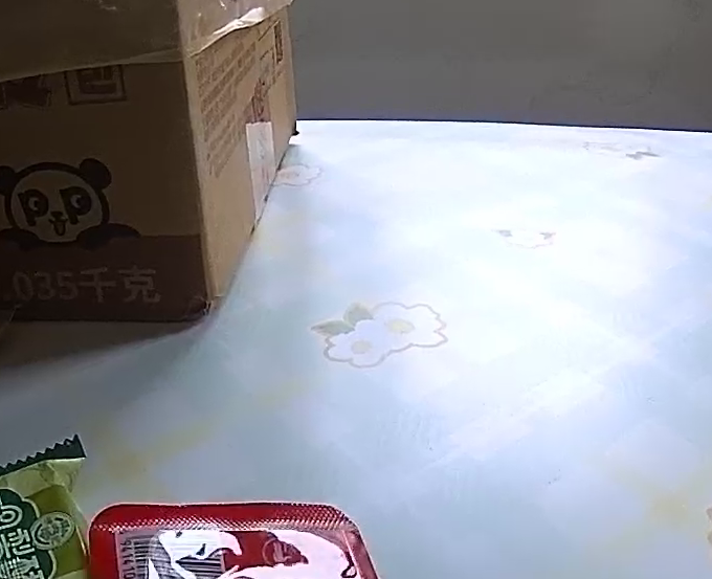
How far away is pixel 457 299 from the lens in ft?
0.95

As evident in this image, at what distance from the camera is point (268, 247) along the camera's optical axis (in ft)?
1.09

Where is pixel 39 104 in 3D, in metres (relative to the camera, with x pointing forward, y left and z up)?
(0.242, 0.102, 0.065)

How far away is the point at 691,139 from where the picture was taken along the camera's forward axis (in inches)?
18.41

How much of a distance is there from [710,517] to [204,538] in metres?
0.14

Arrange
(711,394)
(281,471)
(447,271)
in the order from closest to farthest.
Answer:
(281,471)
(711,394)
(447,271)

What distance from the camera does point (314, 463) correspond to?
21.3 cm

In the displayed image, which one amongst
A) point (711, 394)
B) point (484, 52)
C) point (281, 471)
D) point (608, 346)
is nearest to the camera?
point (281, 471)

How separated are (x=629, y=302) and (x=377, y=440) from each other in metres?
0.12

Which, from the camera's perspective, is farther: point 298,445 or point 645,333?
point 645,333

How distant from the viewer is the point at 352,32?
4.947 ft

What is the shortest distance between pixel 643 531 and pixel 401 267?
15.5 cm

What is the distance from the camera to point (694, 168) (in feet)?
1.38

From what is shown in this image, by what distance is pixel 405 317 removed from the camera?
279 mm

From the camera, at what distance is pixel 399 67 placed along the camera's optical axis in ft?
5.08

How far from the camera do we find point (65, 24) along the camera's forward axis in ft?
0.73

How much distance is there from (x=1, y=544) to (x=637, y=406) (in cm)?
18.6

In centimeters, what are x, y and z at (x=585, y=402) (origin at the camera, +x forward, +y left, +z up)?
(23.3, -7.1, -3.3)

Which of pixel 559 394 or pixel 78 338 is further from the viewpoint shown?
pixel 78 338

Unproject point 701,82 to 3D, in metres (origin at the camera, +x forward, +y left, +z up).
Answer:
(1.541, -0.746, 0.471)

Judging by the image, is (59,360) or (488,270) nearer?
(59,360)

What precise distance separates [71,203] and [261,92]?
0.12 meters

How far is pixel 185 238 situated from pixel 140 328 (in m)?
0.04
